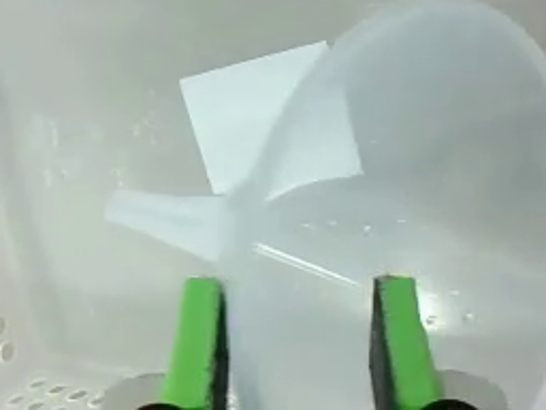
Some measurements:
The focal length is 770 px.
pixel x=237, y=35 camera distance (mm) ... 211
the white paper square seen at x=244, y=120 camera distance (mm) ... 219
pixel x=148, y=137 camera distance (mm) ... 242
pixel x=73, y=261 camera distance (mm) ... 284
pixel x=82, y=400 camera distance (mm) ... 288
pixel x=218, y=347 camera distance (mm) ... 125
